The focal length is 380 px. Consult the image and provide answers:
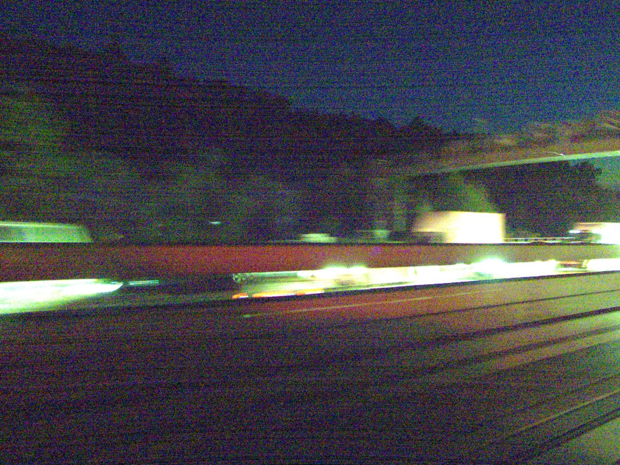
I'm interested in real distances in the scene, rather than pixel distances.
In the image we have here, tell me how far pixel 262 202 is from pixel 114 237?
41.3 ft

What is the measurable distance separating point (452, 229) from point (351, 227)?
23784 millimetres

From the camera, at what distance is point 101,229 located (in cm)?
2419

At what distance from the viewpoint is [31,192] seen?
24187 millimetres

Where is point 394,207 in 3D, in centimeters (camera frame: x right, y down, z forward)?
(760, -214, 3429)

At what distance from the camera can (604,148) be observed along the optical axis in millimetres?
19358

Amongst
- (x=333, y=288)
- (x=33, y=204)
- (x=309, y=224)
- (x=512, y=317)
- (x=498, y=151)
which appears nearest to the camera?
(x=333, y=288)

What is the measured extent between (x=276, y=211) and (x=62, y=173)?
16.2 metres

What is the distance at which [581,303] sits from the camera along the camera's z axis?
3.85 meters

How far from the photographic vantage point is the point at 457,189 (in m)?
45.5

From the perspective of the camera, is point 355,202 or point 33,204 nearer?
point 33,204

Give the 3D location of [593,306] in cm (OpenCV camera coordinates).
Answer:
(295, 74, 396)

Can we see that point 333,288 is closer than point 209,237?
Yes

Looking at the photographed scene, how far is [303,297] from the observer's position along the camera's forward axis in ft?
7.59

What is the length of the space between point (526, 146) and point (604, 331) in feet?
74.8

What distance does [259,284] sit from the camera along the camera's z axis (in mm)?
3032

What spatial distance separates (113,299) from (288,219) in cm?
3181

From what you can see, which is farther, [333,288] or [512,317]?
[512,317]

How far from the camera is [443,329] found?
2828 mm

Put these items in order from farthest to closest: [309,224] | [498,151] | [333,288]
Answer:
[309,224] > [498,151] > [333,288]

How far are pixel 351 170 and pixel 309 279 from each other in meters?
36.6

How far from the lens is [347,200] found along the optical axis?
42593mm

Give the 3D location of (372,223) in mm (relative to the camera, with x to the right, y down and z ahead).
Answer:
(6463, -936, 39261)
